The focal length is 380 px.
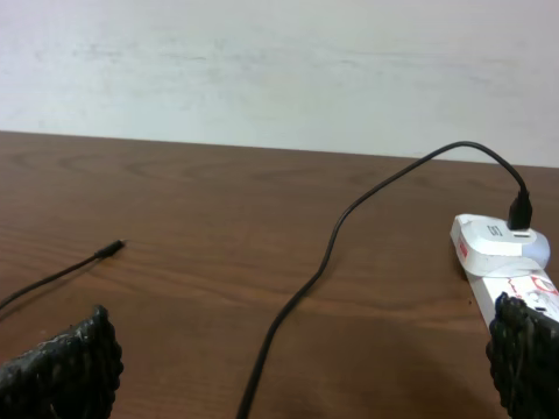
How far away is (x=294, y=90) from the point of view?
580mm

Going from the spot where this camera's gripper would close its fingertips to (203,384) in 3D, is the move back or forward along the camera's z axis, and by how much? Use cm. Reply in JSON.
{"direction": "forward", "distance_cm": 17.2}

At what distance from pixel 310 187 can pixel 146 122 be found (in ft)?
1.05

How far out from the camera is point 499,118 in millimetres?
548

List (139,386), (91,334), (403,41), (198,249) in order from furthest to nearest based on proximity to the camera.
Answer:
(403,41) > (198,249) > (139,386) > (91,334)

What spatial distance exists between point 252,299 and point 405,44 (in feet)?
1.37

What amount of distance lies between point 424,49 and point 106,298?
0.50m

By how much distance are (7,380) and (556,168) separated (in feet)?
2.28

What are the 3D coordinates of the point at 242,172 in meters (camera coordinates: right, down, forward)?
(-0.053, -0.054, 0.555)

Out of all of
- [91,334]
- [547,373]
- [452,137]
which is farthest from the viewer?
[452,137]

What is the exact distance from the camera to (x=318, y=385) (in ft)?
0.86

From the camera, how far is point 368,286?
348 mm

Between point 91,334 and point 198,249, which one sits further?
point 198,249

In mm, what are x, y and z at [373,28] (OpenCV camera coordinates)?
(131, -253, 520)

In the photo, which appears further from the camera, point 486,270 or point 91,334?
point 486,270

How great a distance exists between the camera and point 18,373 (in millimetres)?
71

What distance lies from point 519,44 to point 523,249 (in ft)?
1.14

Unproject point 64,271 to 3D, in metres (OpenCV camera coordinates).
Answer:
(-0.206, 0.060, 0.370)

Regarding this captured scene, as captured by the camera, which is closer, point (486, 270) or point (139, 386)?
point (139, 386)

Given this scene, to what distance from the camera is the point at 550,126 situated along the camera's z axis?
540 millimetres

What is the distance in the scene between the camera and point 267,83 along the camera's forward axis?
0.58 metres

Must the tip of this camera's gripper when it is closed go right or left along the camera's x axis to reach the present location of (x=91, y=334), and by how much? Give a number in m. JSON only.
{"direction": "left", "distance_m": 0.047}

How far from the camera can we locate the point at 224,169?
1.860 feet

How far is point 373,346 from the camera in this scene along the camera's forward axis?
291mm

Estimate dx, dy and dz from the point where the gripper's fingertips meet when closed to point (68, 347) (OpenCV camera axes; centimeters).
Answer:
(-4.8, -0.5, -1.4)

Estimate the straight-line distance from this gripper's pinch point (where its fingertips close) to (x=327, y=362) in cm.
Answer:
20.4

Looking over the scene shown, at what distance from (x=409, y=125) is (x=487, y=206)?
0.18 m
